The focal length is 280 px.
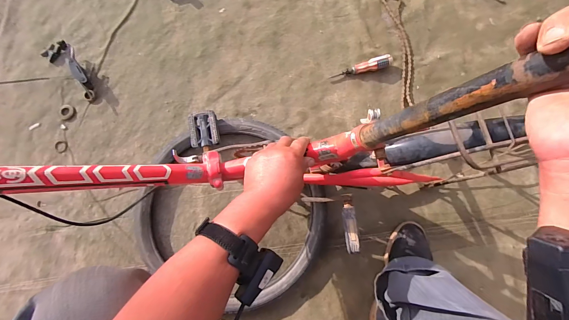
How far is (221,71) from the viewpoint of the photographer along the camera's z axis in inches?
31.21

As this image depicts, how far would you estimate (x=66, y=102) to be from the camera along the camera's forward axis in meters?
0.74

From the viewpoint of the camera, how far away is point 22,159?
708 mm

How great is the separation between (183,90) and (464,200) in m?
0.81

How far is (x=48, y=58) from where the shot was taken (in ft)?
2.43

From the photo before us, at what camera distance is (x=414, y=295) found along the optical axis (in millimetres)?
451

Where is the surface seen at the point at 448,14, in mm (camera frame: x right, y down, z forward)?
(487, -432, 831)

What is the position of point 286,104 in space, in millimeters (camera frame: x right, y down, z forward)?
(5, -154, 778)

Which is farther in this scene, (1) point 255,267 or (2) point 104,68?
(2) point 104,68

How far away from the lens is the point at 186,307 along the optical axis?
264 millimetres

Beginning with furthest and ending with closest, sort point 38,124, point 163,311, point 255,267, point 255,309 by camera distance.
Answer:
point 38,124
point 255,309
point 255,267
point 163,311

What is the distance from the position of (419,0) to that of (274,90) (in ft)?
1.71

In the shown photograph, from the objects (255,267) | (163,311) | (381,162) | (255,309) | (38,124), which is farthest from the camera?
(38,124)

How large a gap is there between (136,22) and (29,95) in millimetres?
334

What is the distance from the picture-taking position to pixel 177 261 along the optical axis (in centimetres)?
29.7

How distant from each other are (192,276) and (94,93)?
686 mm

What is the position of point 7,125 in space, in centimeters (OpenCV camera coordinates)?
(-70.8, -8.9, 71.6)

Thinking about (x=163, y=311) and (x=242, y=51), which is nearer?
(x=163, y=311)

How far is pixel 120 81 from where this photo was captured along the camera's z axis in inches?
30.19

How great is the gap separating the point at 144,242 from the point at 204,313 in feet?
1.58

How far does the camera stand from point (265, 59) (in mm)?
801

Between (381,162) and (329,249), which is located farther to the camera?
(329,249)

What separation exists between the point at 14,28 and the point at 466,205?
4.270ft
